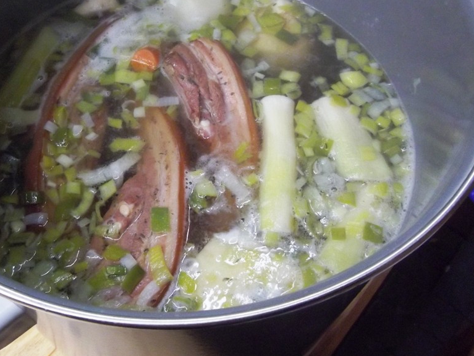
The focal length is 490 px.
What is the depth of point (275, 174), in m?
0.303
